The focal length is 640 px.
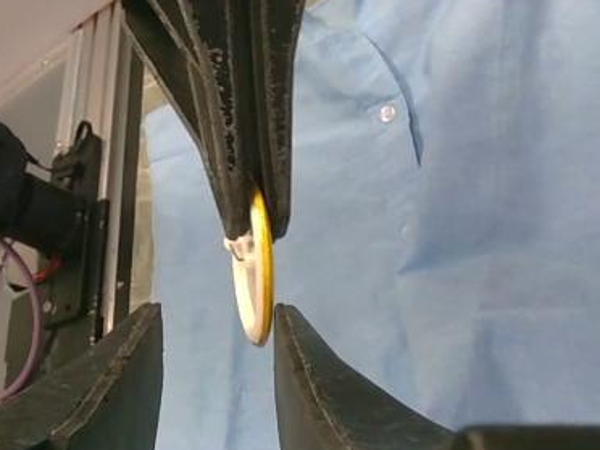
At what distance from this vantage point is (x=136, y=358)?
0.361 ft

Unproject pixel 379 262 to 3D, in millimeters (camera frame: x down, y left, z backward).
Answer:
(23, -48, -394)

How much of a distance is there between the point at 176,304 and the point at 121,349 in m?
0.373

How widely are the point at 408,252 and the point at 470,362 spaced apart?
0.094 metres

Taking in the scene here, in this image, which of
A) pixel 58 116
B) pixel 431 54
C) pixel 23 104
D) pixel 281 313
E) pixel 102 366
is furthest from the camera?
pixel 23 104

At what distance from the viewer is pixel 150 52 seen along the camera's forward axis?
0.576 ft

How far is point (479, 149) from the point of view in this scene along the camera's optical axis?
0.353 meters

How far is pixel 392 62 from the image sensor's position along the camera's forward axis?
0.447 metres

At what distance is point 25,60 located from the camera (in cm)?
79.7

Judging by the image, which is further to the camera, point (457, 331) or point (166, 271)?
point (166, 271)

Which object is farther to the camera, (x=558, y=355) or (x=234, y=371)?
(x=234, y=371)

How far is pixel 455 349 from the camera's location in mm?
264

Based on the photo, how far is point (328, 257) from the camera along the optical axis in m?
0.418

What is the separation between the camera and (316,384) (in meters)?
0.094

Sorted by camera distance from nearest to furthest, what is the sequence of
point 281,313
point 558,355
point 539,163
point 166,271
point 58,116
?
point 281,313
point 558,355
point 539,163
point 166,271
point 58,116

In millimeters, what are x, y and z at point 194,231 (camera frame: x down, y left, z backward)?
(5, 84, -499)

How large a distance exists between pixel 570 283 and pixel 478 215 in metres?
0.056

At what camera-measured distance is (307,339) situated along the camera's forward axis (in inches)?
4.61

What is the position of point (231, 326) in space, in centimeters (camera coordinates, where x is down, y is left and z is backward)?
(7.0, 4.8, -43.3)

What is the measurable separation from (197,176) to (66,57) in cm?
34.5

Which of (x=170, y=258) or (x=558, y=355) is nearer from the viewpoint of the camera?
(x=558, y=355)

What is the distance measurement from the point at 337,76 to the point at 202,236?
15.7cm

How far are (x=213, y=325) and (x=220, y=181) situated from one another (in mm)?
308
